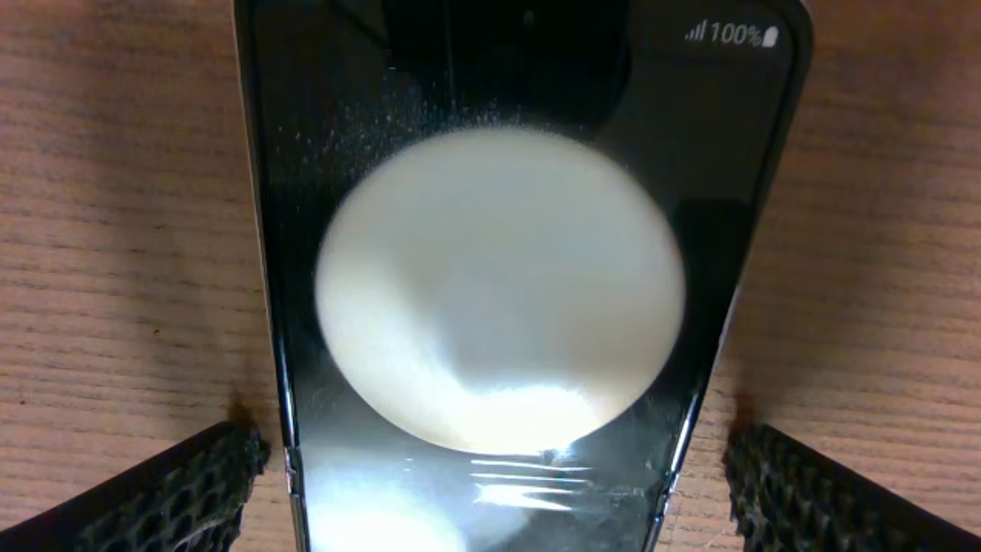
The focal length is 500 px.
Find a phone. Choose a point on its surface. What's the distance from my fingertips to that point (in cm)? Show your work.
Where the fingertips would meet: at (489, 452), depth ~ 9.5 cm
Phone: at (662, 78), depth ~ 6.3 cm
Forward = object depth - fingertip depth = 6.3 - 9.5 = -3.2 cm
Right of the fingertips ~ 2.2 cm
Down from the fingertips ~ -5.9 cm
Straight-line distance = sqrt(forward**2 + right**2 + down**2) = sqrt((-3.2)**2 + 2.2**2 + (-5.9)**2) = 7.1 cm
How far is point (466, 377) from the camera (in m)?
0.078
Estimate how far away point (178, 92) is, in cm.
7.0
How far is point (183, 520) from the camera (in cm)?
6.0
